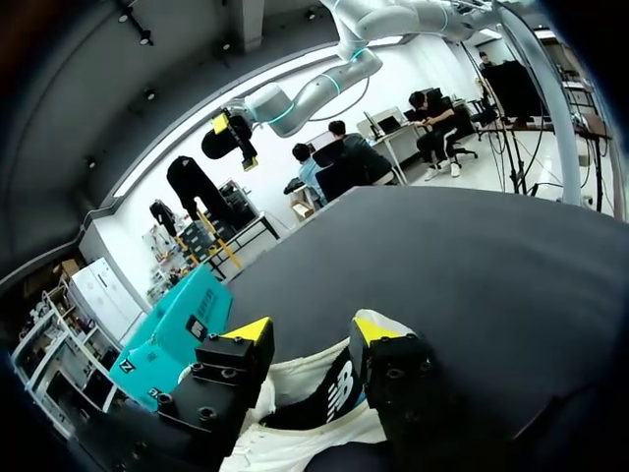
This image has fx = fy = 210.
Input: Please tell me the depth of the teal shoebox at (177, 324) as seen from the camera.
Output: Roughly 332mm.
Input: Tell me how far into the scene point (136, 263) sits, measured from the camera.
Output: Roughly 2593mm.
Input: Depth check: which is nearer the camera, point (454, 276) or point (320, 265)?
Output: Point (454, 276).
